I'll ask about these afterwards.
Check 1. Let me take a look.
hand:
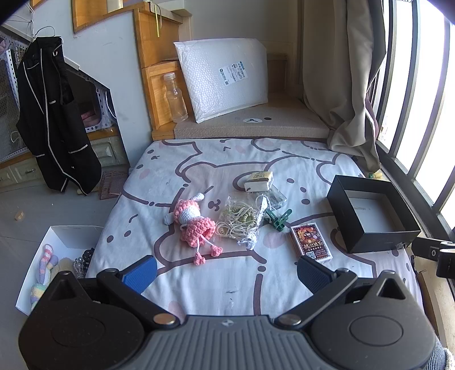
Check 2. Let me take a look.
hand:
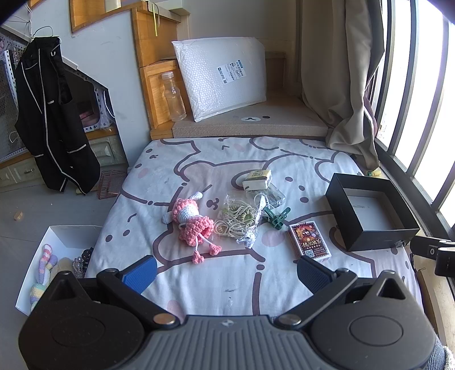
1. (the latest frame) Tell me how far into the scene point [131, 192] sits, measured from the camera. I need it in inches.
Around 20.4 in
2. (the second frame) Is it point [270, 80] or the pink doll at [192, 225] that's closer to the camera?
The pink doll at [192, 225]
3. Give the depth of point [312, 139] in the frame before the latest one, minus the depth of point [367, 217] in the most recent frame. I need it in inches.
10.1 in
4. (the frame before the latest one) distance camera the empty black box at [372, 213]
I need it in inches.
Around 17.8 in
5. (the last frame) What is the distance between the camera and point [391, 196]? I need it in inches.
Around 17.3 in
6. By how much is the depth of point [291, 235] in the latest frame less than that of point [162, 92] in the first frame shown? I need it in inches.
9.4 in
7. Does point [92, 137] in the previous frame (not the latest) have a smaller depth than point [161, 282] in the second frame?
Nope
